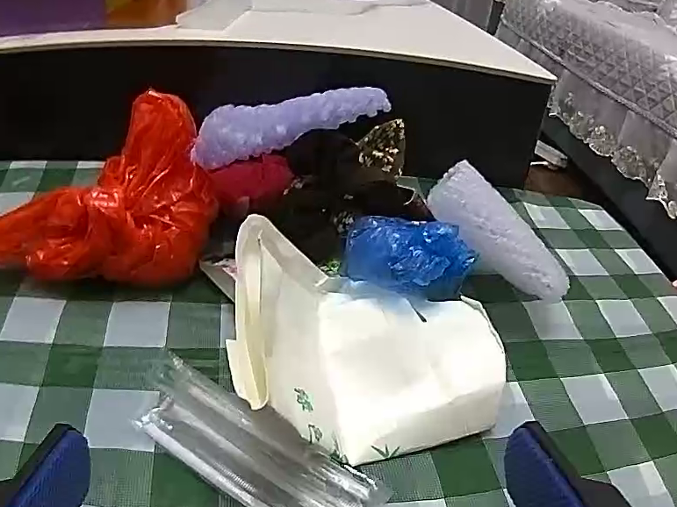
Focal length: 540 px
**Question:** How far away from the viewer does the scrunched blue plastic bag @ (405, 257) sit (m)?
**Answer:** Roughly 0.234 meters.

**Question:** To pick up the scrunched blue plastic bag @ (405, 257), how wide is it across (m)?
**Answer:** Roughly 0.033 meters.

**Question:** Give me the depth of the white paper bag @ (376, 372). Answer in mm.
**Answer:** Roughly 229 millimeters.

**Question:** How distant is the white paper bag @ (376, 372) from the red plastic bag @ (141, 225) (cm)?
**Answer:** Roughly 13.6 centimeters.

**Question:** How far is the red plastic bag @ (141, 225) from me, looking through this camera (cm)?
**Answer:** Roughly 26.5 centimeters.

